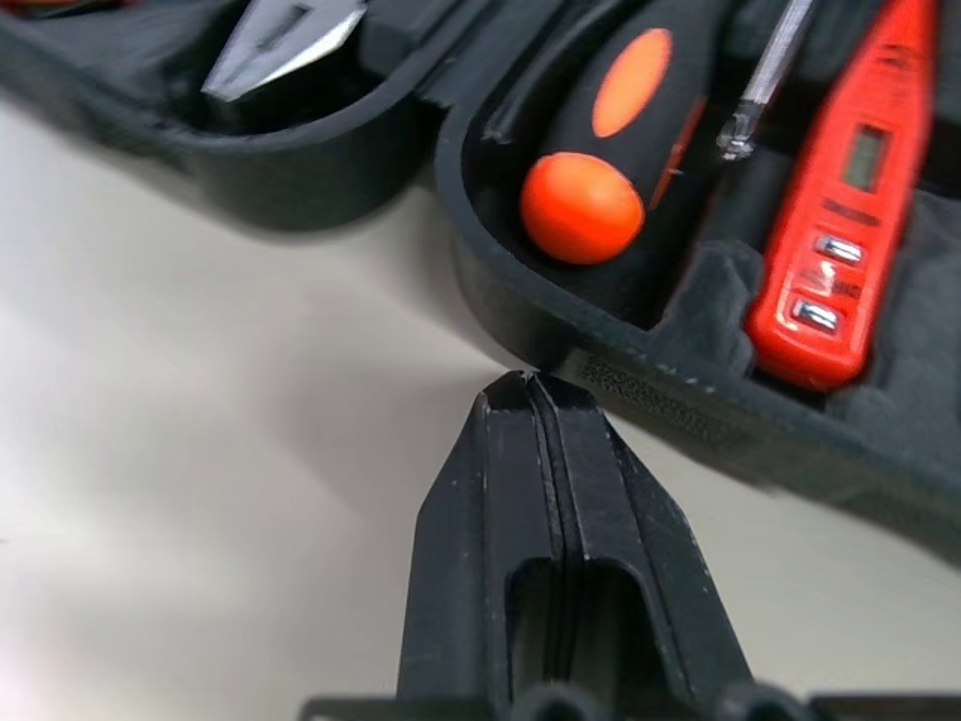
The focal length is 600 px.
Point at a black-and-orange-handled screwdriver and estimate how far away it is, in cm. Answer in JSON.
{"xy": [622, 128], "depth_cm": 10.1}
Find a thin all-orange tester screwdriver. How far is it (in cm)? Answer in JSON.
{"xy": [846, 206], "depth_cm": 9.6}
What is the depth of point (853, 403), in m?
0.083
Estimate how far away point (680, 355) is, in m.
0.076
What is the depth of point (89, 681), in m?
0.085
